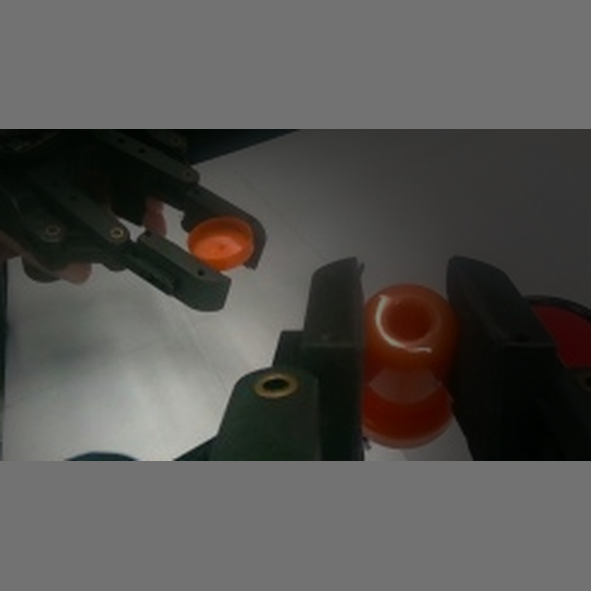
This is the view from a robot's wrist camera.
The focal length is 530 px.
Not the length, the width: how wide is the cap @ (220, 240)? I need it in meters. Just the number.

0.027

